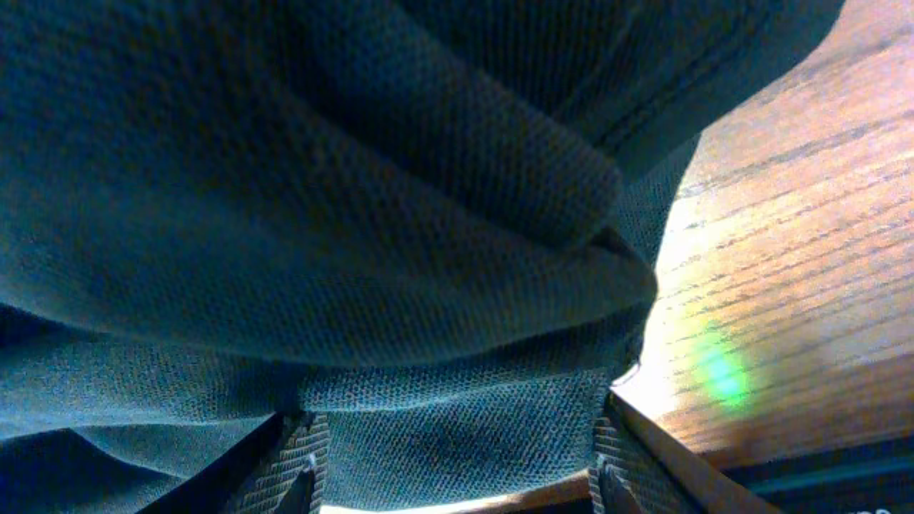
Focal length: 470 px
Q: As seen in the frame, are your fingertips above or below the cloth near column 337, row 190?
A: below
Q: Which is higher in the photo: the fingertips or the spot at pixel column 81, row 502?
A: the fingertips
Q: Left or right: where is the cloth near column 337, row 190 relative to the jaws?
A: left
